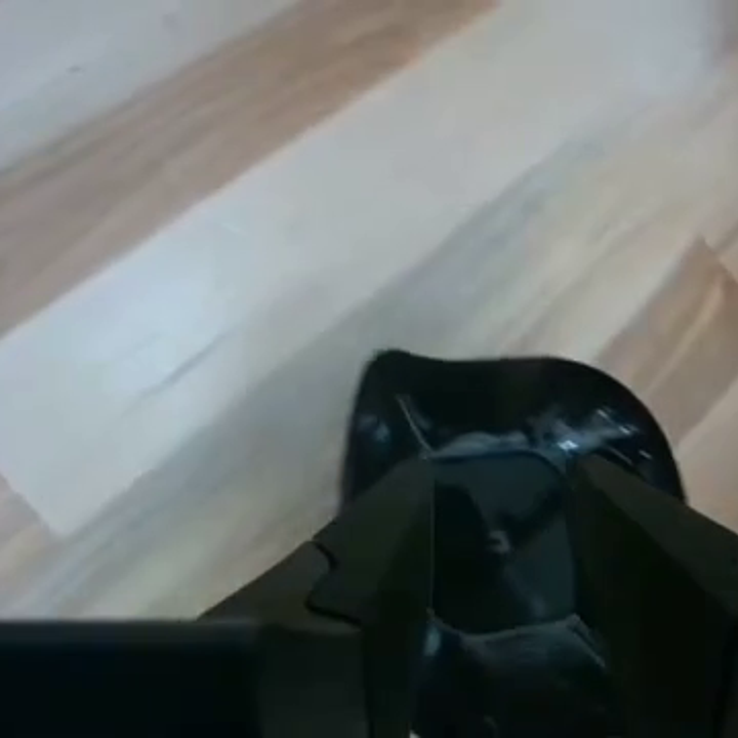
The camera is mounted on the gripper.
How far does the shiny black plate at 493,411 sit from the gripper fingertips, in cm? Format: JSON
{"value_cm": 4}
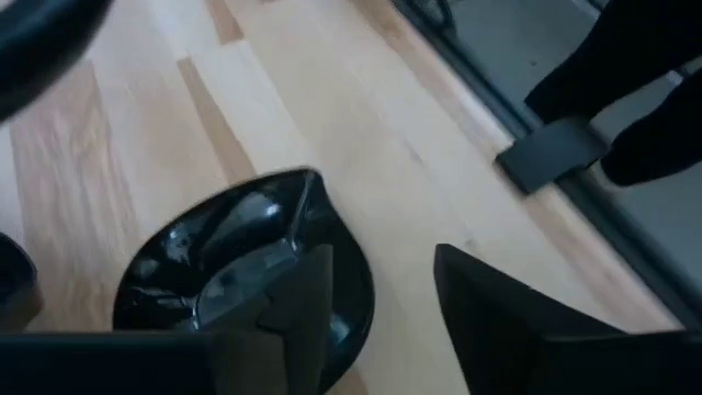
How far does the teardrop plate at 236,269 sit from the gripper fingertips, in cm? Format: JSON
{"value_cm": 7}
